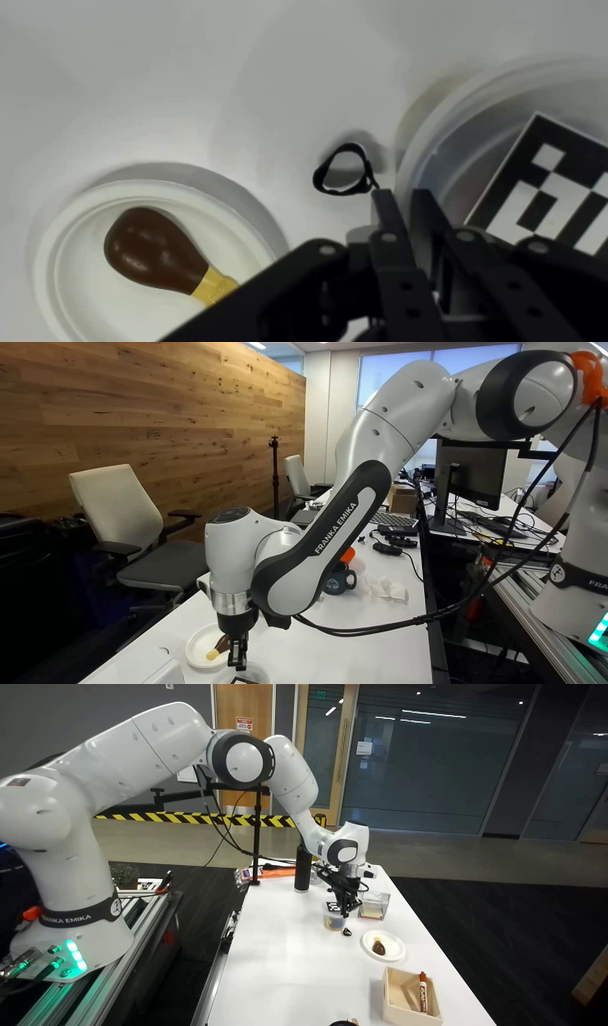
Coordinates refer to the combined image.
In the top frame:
nearer the camera, the surface at (490, 281) or the table at (176, 62): the surface at (490, 281)
camera-to-white lid at (109, 315) distance: 0.29 m
range to the white plate at (46, 266): 0.27 m
depth reading for the toy drumstick at (156, 251): 0.26 m
